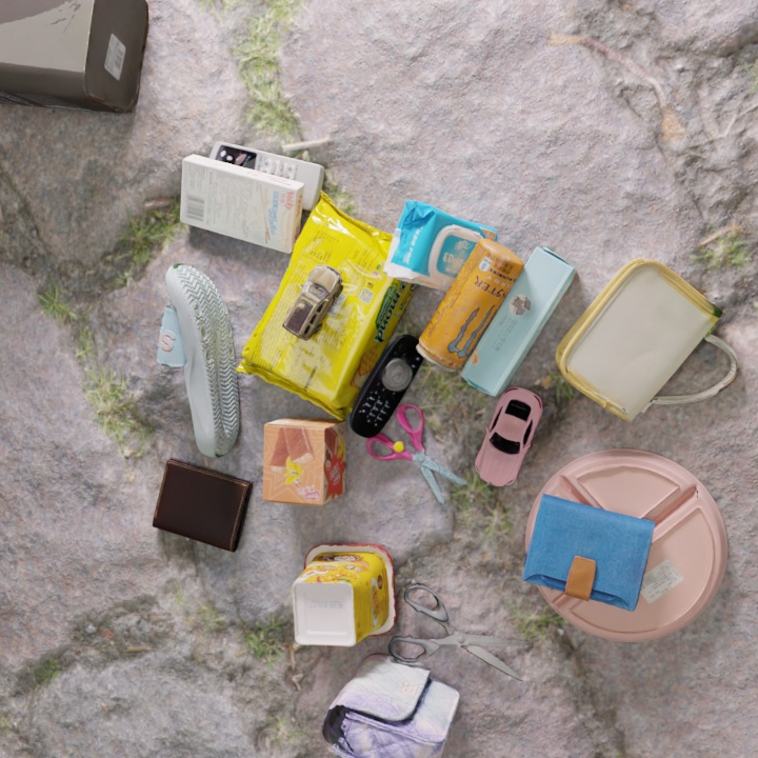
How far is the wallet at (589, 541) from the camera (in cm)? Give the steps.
Opposite edges: (530, 538), (646, 567)
Real span across the line of sight ≈ 13.6 cm
Span in pixels = √((646 - 530)² + (567 - 538)²) = 120 px
Focal length ≈ 970 px
Distance = focal length · real span / span in pixels = 970 · 13.6 / 120 = 109.9 cm
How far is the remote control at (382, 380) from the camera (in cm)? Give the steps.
Opposite edges: (415, 336), (358, 434)
Real span across the line of sight ≈ 13.8 cm
Span in pixels = √((415 - 358)² + (434 - 336)²) = 113 px
Distance = focal length · real span / span in pixels = 970 · 13.8 / 113 = 118.5 cm
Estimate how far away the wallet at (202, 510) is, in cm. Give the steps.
Opposite edges: (159, 490), (245, 517)
Real span across the line of sight ≈ 11.7 cm
Span in pixels = √((245 - 159)² + (517 - 490)²) = 90 px
Distance = focal length · real span / span in pixels = 970 · 11.7 / 90 = 126.1 cm
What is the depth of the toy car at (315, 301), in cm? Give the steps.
Opposite edges: (333, 268), (296, 336)
Real span across the line of sight ≈ 9.0 cm
Span in pixels = √((333 - 296)² + (336 - 268)²) = 77 px
Distance = focal length · real span / span in pixels = 970 · 9.0 / 77 = 113.4 cm
